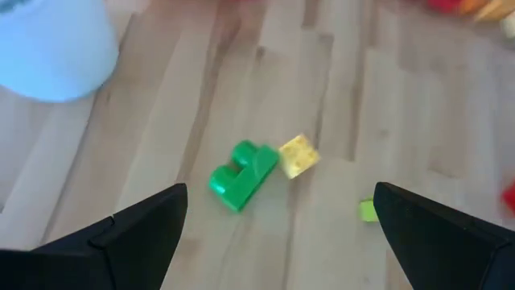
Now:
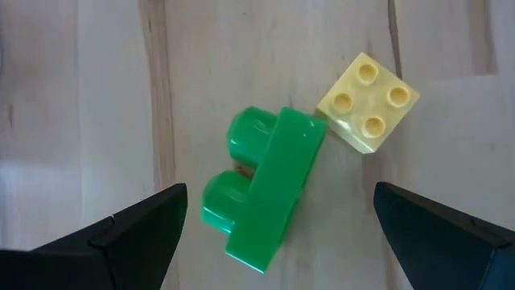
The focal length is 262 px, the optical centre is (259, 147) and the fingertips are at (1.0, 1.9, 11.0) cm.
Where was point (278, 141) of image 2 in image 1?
[256, 159]
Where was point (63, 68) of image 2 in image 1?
[151, 86]
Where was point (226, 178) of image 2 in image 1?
[226, 169]
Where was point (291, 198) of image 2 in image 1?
[252, 187]
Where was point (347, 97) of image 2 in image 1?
[289, 149]
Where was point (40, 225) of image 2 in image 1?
[98, 175]
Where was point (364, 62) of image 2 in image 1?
[301, 137]
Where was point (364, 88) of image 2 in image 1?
[298, 148]
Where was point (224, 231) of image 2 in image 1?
[221, 191]
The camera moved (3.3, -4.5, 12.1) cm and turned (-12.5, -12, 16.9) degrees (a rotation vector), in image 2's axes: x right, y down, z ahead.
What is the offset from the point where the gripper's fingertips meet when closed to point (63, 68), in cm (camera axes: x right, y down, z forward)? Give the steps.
In image 1: (151, 86)
Lens distortion: small
With the camera's turn undone = (151, 86) rotated by (12.5, 12, -16.9) degrees = (185, 56)
Shift in x = 185 − 63 = 122 px
Pixels from centre = 185 − 259 = -74 px
Depth = (focal length × move right − pixels from centre × move ahead) / shift = (262 × 3.3 − (-74) × 12.1) / 122 = (864.6 − (-895.4)) / 122 = 1760 / 122 = 14.4 cm
Right of the camera ≈ -11.0 cm
Down from the camera ≈ -4.4 cm
From the fingertips = (right, down, depth) − fingertips = (-11.0, -4.4, 14.4) − (1.0, 1.9, 11.0) = (-12.0, -6.3, 3.4) cm
Between the fingers? no
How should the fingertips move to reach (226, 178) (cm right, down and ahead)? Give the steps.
In image 1: (226, 169)
Lens distortion: small
With the camera's turn undone = (226, 169) rotated by (12.5, 12, -16.9) degrees = (280, 113)
Shift in y = 113 − 178 = -65 px
Pixels from centre = 113 − 147 = -34 px
Depth = (focal length × move down − pixels from centre × move ahead) / shift = (262 × (-4.5) − (-34) × 12.1) / (-65) = (-1179 − (-411.4)) / (-65) = -767.6 / (-65) = 11.8 cm
Right of the camera = (x − centre x) × depth / focal length = (226 − 259) × 11.8 / 262 = -1.5 cm
Down from the camera = (y − centre y) × depth / focal length = (178 − 147) × 11.8 / 262 = 1.4 cm
From the fingertips = (right, down, depth) − fingertips = (-1.5, 1.4, 11.8) − (1.0, 1.9, 11.0) = (-2.5, -0.5, 0.8) cm
Between the fingers? maybe
